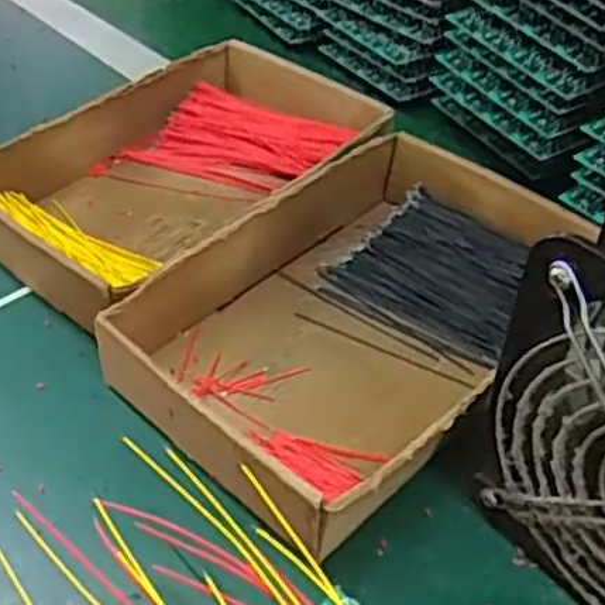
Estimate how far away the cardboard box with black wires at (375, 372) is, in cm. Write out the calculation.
Endpoints: (489, 169), (213, 480)
Actual span ≈ 20.9 cm
Apparent span = √((489 - 213)² + (480 - 169)²) = 416 px
Focal length ≈ 860 px
Depth = focal length × actual span / apparent span = 860 × 20.9 / 416 = 43.2 cm
